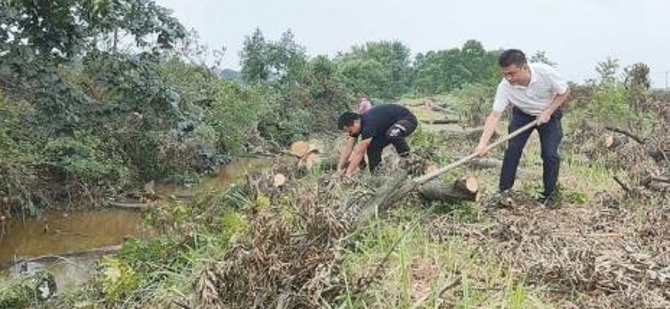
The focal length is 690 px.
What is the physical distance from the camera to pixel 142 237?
7.08 meters

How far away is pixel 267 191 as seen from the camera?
5.44 m

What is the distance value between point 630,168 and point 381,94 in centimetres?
2075

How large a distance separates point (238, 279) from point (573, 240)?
206 cm

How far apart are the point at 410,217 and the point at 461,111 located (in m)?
11.9

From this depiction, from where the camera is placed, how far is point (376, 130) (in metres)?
6.32

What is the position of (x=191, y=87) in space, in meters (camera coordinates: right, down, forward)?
(-2.76, -1.29, 13.49)

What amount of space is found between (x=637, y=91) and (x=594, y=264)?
8.90 meters

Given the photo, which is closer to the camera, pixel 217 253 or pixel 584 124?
pixel 217 253

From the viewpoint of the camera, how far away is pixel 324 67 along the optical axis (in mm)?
17979

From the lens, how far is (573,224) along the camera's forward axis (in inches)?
182

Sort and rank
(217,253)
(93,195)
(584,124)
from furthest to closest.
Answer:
(584,124)
(93,195)
(217,253)

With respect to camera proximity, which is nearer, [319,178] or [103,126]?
[319,178]

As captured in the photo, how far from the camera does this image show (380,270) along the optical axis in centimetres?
310

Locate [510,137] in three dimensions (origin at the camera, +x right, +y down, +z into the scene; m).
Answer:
(1.35, -0.13, 5.28)

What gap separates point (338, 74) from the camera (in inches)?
740

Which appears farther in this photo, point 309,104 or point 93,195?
point 309,104

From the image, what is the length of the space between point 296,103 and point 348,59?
27.3 ft

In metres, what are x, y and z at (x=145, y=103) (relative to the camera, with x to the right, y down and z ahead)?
(-2.31, -0.63, 8.59)

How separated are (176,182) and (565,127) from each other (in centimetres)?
714

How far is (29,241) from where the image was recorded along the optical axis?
24.1 feet

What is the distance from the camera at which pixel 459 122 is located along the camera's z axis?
15.6 m

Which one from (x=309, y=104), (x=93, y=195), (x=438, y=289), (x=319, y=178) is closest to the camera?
(x=438, y=289)
